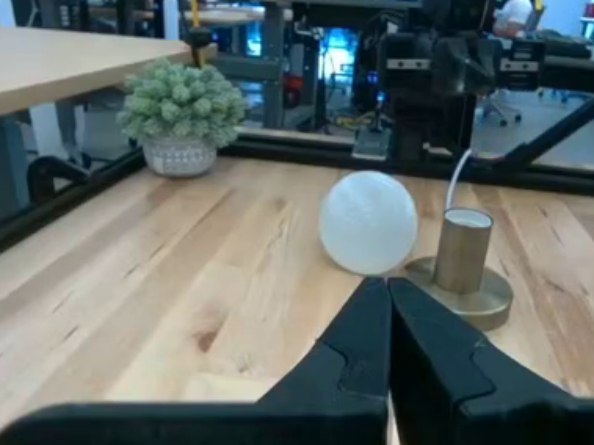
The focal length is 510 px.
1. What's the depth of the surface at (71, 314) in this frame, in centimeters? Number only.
41.0
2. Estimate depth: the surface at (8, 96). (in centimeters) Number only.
63.1
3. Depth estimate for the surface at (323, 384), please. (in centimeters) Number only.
6.2
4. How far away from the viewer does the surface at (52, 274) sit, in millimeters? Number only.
462
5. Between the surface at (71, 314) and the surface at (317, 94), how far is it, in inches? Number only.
114.8
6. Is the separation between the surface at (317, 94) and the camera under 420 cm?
yes
